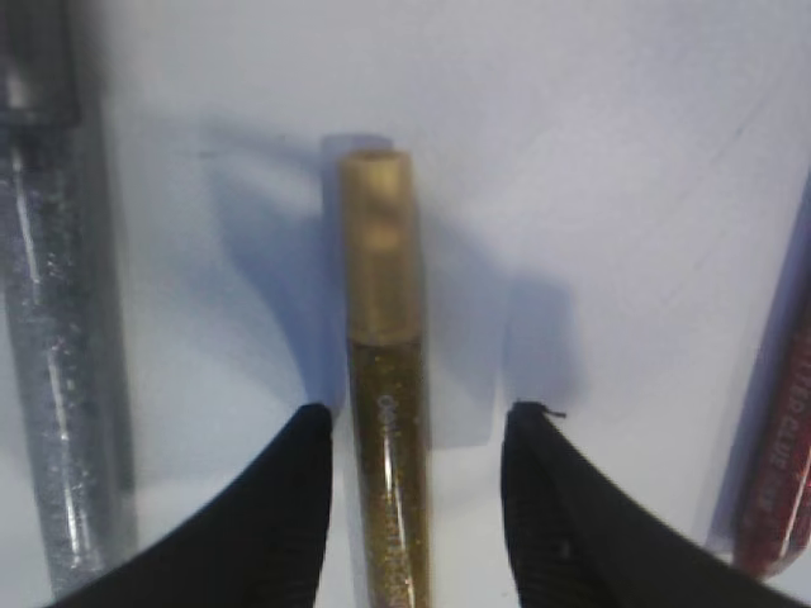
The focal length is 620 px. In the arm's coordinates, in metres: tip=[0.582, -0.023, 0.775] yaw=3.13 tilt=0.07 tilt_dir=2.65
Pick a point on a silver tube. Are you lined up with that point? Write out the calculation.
Silver tube: at (58, 356)
Where the gripper would land: (417, 447)
Gap right in the image ≈ -0.061 m
Gap up in the image ≈ 0.023 m
Image right, in the arm's axes = (cos(yaw), sin(yaw)) = (cos(3.13), sin(3.13)) = (-1.000, 0.012)
Image up, in the arm's axes = (-sin(yaw), cos(yaw)) = (-0.012, -1.000)
Move = gap right × image right + gap up × image up = -0.061 × (-1.000, 0.012) + 0.023 × (-0.012, -1.000) = (0.061, -0.024) m
Goal = tip + move = (0.582, -0.023) + (0.061, -0.024) = (0.643, -0.047) m
Distance to move = √(0.061² + (-0.024)²) = 0.066 m
Lined up (within 0.02 m)? 0.066 ≥ 0.02, so no
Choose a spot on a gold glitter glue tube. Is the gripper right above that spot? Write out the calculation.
Gold glitter glue tube: at (383, 380)
Where the gripper would land: (417, 447)
Gap right in the image ≈ -0.006 m
Gap up in the image ≈ 0.018 m
Image right, in the arm's axes = (cos(yaw), sin(yaw)) = (cos(3.13), sin(3.13)) = (-1.000, 0.012)
Image up, in the arm's axes = (-sin(yaw), cos(yaw)) = (-0.012, -1.000)
Move = gap right × image right + gap up × image up = -0.006 × (-1.000, 0.012) + 0.018 × (-0.012, -1.000) = (0.006, -0.018) m
Goal = tip + move = (0.582, -0.023) + (0.006, -0.018) = (0.588, -0.041) m
Distance to move = √(0.006² + (-0.018)²) = 0.019 m
Lined up (within 0.02 m)? 0.019 < 0.02, so yes
